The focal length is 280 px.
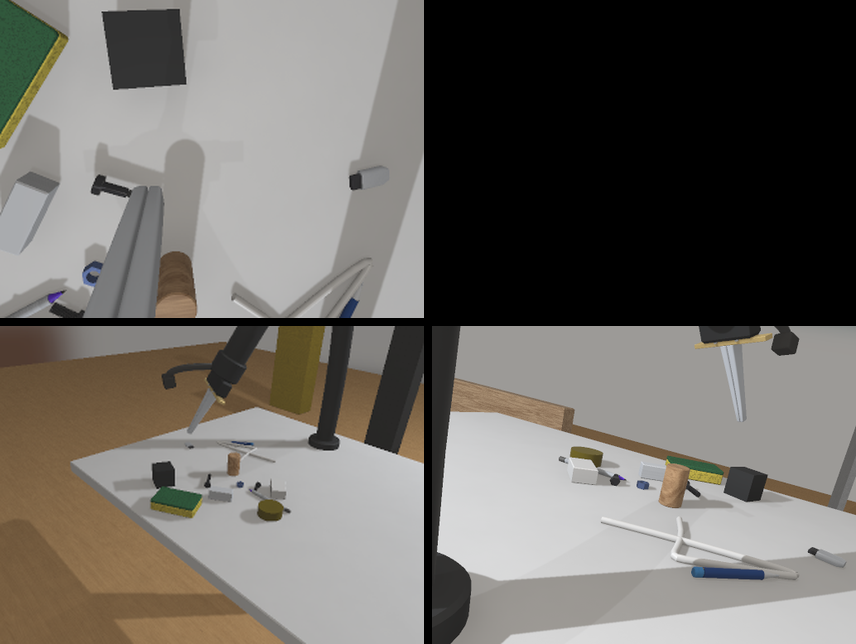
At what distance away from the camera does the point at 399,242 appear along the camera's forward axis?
0.926 ft

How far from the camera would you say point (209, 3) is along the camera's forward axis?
20.0 centimetres

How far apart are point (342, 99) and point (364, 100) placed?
0.070ft

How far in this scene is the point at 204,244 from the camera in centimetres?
25.1

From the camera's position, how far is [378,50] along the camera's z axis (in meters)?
0.228

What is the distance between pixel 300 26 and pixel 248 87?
64 millimetres

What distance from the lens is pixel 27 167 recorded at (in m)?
0.213

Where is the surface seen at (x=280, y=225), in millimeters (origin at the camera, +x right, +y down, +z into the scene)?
(63, 59, 257)

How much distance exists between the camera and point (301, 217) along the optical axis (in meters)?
0.258

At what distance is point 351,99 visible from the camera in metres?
0.236

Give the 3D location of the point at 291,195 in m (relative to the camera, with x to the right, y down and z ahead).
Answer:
(0.072, 0.032, 0.251)

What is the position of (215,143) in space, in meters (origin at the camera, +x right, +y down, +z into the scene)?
(0.003, -0.014, 0.229)

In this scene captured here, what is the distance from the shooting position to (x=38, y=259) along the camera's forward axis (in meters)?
0.233

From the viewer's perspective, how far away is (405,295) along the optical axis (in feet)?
0.986
